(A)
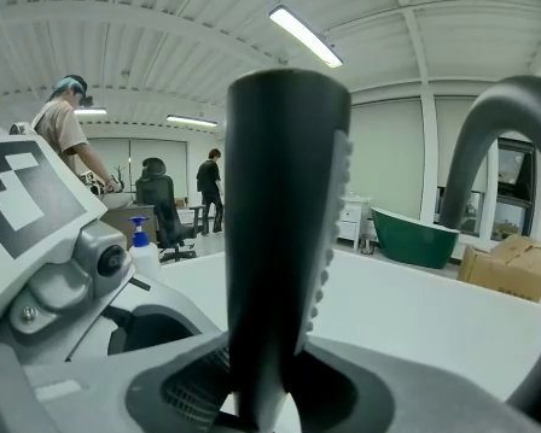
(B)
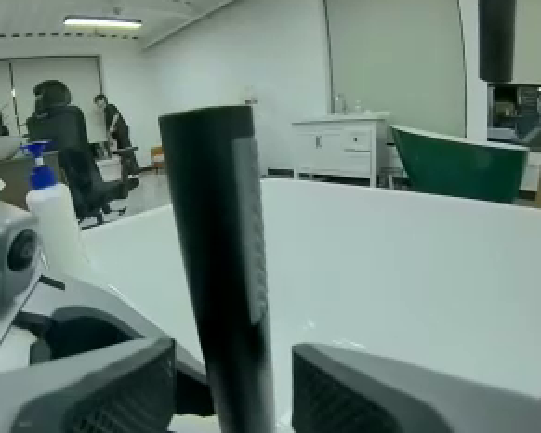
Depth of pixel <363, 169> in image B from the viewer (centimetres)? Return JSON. {"result_cm": 298}
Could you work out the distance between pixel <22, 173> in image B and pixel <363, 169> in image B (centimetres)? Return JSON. {"result_cm": 293}
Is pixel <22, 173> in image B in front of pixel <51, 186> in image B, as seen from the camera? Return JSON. {"result": false}
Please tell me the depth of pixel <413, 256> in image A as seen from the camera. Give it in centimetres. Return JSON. {"result_cm": 211}
